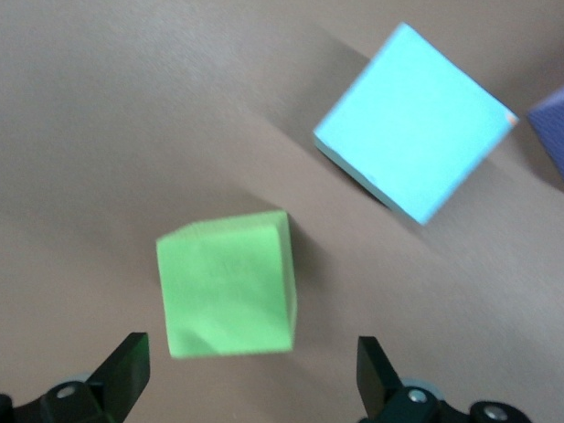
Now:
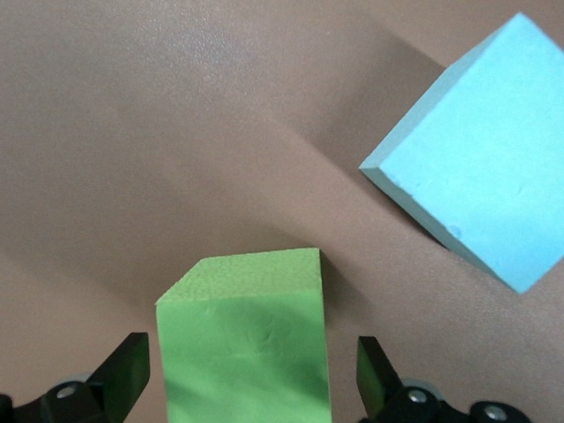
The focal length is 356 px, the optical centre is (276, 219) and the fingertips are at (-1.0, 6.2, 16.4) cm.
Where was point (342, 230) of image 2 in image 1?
[305, 197]
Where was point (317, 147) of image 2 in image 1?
[283, 130]
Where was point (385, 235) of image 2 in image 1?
[338, 198]
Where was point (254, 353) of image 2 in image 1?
[230, 277]
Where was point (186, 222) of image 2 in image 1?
[180, 194]
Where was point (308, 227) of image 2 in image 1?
[278, 196]
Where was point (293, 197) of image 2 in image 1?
[266, 171]
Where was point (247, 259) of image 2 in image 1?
[228, 219]
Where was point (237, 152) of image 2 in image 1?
[220, 136]
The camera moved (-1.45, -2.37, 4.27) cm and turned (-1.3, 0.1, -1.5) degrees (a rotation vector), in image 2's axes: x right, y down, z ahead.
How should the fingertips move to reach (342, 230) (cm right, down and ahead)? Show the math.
Same point in image 1: (305, 197)
Lens distortion: small
Without the rotation = (305, 197) rotated by (1.3, -0.1, 1.5) degrees = (305, 190)
Shift in y = 190 - 230 = -40 px
Pixels from centre = 190 - 219 = -29 px
Depth = (focal length * move down - pixels from centre * move ahead) / shift = (356 * (-2.37) - (-29) * 4.27) / (-40) = (-843.72 - (-123.83)) / (-40) = -719.89 / (-40) = 18.0 cm
Right of the camera = (x - centre x) * depth / focal length = (342 - 276) * 18.0 / 356 = 3.3 cm
Down from the camera = (y - centre y) * depth / focal length = (230 - 219) * 18.0 / 356 = 0.6 cm
From the fingertips = (right, down, depth) - fingertips = (3.3, 0.6, 18.0) - (-1.0, 6.2, 16.4) = (4.3, -5.6, 1.6) cm
If I closed now, would that point be between the fingertips? no
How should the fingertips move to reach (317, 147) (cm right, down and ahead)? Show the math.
Same point in image 1: (283, 130)
Lens distortion: small
Without the rotation = (283, 130) rotated by (1.3, -0.1, 1.5) degrees = (285, 122)
Shift in x = 285 - 317 = -32 px
Pixels from centre = 285 - 276 = 9 px
Depth = (focal length * move right - pixels from centre * move ahead) / shift = (356 * (-1.45) - 9 * 4.27) / (-32) = (-516.2 - 38.43) / (-32) = -554.63 / (-32) = 17.3 cm
Right of the camera = (x - centre x) * depth / focal length = (317 - 276) * 17.3 / 356 = 2.0 cm
Down from the camera = (y - centre y) * depth / focal length = (147 - 219) * 17.3 / 356 = -3.5 cm
From the fingertips = (right, down, depth) - fingertips = (2.0, -3.5, 17.3) - (-1.0, 6.2, 16.4) = (3.0, -9.7, 0.9) cm
If I closed now, would that point be between the fingertips? no
